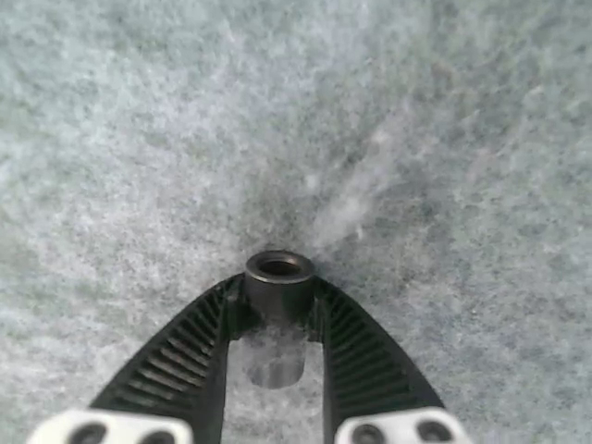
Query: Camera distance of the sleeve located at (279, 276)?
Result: about 10.5 cm
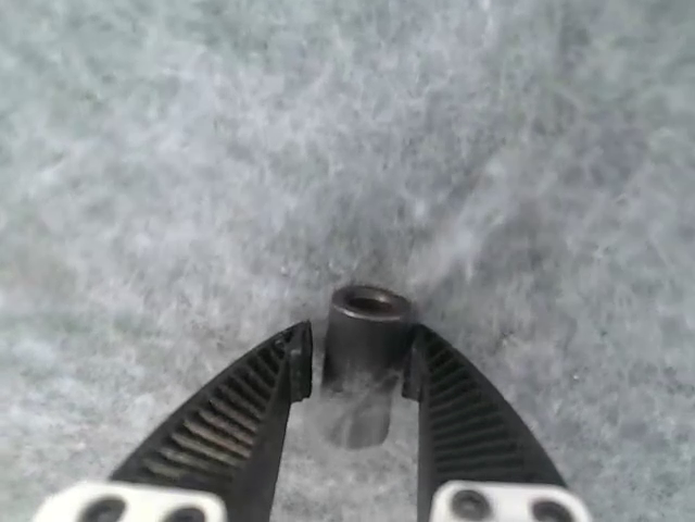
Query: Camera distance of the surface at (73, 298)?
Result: about 11.9 cm
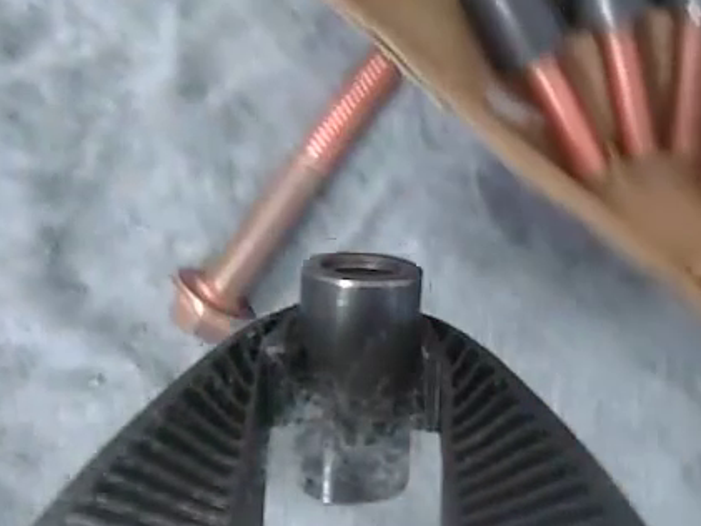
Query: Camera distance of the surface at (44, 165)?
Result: about 17.5 cm
